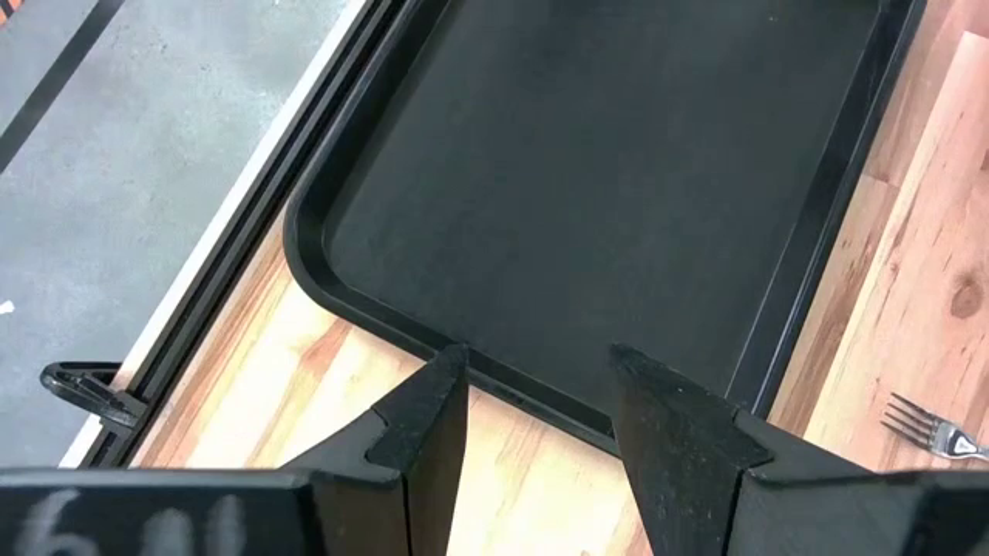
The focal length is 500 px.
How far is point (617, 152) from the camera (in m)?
0.378
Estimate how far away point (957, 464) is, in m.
0.326
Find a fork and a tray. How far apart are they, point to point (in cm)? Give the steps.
Fork: pixel (929, 431), depth ~ 33.0 cm
Tray: pixel (578, 178), depth ~ 37.6 cm
Difference across the image ~ 28.9 cm
Depth difference = 37.6 - 33.0 = 4.6 cm
Distance = sqrt(difference across the image**2 + depth difference**2) = sqrt(28.9**2 + 4.6**2) = 29.3 cm
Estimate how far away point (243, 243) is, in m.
0.369
